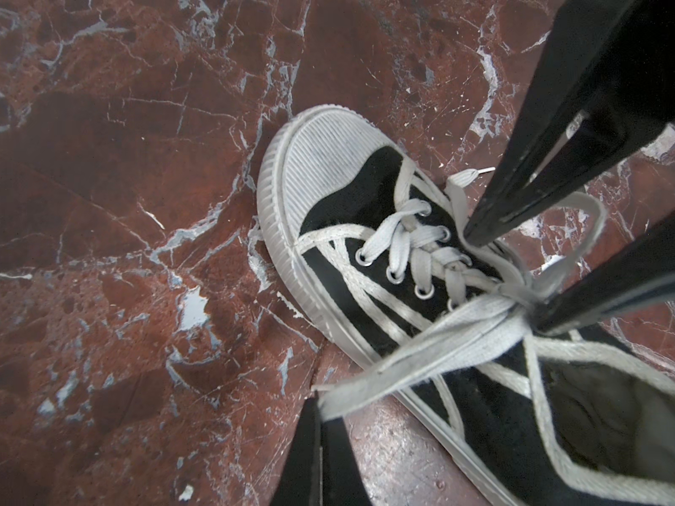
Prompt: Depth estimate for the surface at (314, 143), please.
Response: about 14.3 cm

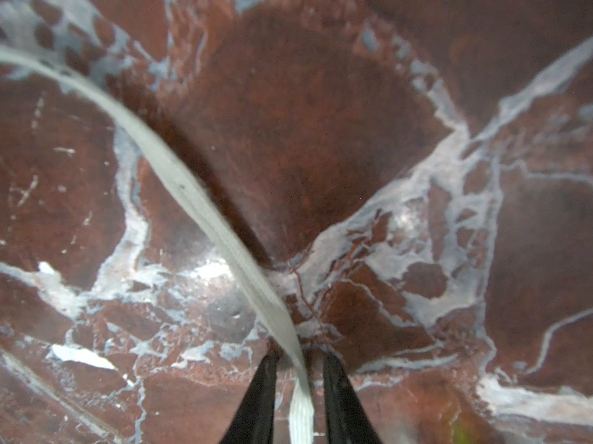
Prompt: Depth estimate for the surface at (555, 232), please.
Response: about 6.8 cm

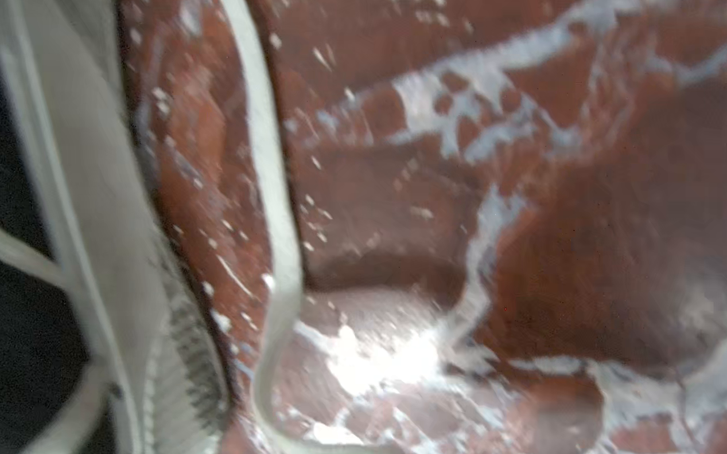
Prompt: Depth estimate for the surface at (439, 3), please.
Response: about 9.0 cm

